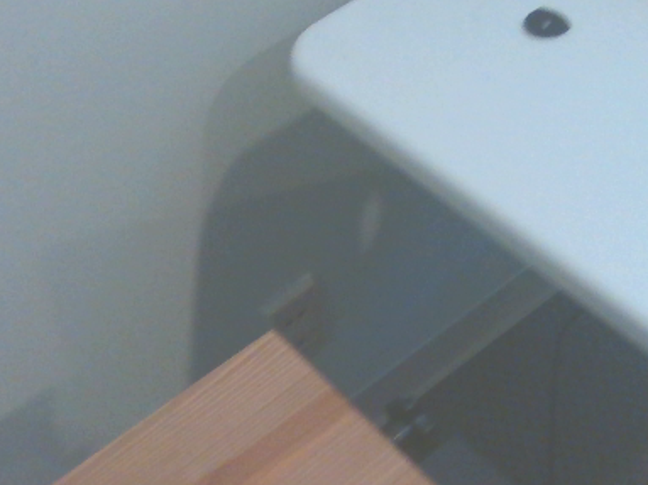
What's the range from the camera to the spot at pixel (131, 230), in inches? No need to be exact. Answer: 35 in
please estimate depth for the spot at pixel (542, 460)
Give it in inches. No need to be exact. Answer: 53 in
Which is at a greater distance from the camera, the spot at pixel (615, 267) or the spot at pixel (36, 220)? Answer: The spot at pixel (36, 220)
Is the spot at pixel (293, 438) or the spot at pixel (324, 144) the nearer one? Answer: The spot at pixel (293, 438)
